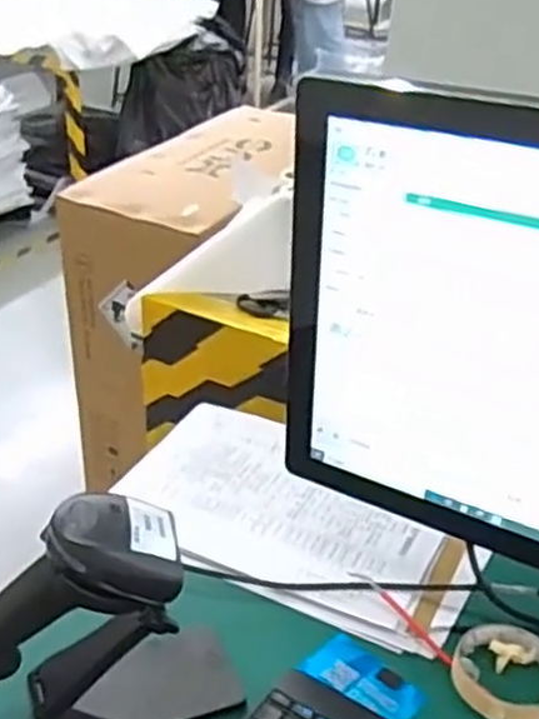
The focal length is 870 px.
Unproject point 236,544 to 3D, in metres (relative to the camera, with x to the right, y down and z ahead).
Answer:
(-0.029, 0.163, 0.750)

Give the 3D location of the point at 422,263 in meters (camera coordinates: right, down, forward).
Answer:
(0.101, -0.063, 0.592)

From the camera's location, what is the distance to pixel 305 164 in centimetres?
58.1

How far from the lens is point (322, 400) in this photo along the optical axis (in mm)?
666

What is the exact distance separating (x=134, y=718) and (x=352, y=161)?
404mm

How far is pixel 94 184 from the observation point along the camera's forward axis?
5.316 feet

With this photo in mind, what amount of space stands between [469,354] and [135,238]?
1.096 metres

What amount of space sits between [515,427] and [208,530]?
29.7 cm

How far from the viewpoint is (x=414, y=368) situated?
2.042 feet

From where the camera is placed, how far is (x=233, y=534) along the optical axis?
76.2 cm

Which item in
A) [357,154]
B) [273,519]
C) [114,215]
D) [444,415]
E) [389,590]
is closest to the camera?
[357,154]

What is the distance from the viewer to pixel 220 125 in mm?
1898

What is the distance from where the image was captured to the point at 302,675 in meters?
0.628

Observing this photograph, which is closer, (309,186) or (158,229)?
(309,186)

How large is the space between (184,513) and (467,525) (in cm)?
26.6

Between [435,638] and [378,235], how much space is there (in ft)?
1.034

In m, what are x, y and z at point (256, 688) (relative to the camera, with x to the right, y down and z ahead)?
(-0.009, 0.241, 0.616)

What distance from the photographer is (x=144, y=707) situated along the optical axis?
1.938ft

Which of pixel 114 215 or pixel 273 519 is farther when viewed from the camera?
pixel 114 215

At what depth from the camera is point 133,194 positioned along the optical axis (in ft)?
5.289

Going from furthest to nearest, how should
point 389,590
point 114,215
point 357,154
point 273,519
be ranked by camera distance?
point 114,215 > point 273,519 > point 389,590 > point 357,154

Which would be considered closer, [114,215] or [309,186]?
[309,186]

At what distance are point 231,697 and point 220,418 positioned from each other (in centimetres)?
34.9
